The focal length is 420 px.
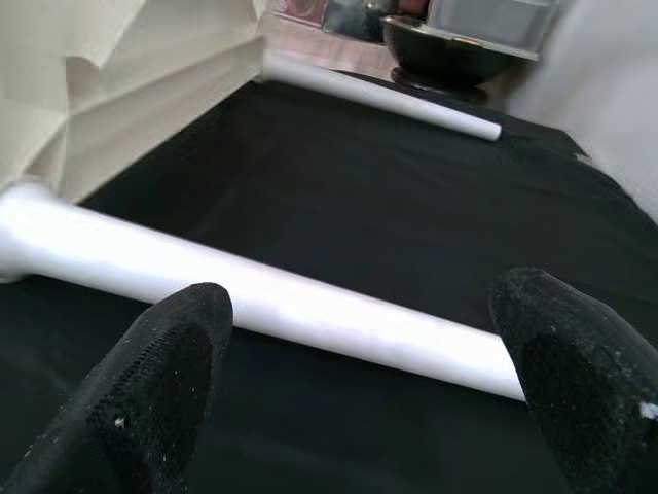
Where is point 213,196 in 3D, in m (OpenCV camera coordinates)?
(-0.092, -0.036, 0.330)

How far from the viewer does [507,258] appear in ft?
1.140

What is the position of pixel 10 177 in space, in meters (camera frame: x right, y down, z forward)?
(-0.158, -0.032, 0.206)

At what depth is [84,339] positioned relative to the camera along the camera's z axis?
0.197 meters

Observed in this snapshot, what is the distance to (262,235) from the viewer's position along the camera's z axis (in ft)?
1.001

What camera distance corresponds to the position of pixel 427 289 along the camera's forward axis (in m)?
0.290

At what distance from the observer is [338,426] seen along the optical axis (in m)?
0.187

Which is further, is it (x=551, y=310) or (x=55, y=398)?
(x=55, y=398)

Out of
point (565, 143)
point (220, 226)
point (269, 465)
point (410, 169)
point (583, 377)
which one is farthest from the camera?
point (565, 143)

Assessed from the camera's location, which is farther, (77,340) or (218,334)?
(77,340)

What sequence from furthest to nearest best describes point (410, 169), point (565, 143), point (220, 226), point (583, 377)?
point (565, 143), point (410, 169), point (220, 226), point (583, 377)

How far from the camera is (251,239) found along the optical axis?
0.976ft

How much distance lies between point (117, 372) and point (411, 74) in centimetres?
107.8

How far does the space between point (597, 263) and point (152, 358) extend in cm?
40.7

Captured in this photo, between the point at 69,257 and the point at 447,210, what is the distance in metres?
0.320

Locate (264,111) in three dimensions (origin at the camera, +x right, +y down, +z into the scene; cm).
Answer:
(-8.0, -16.0, 51.3)

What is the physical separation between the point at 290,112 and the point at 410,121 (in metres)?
0.193

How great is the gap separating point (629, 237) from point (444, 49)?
631 millimetres

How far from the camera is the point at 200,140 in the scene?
0.405 m

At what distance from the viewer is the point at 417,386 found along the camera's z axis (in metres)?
0.212

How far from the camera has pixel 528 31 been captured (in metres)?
0.906

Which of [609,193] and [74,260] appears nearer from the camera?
[74,260]

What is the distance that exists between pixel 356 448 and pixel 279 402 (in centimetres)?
4.0
